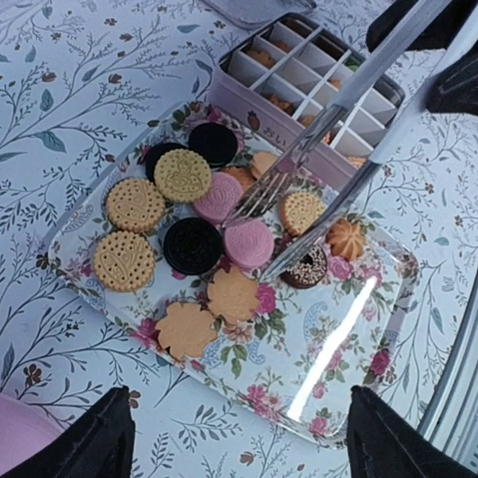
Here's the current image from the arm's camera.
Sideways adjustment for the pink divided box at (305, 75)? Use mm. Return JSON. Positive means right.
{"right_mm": 69}
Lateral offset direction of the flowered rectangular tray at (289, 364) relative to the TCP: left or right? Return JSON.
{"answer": "right"}
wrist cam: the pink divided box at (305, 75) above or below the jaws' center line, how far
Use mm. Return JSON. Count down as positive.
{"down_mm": -99}
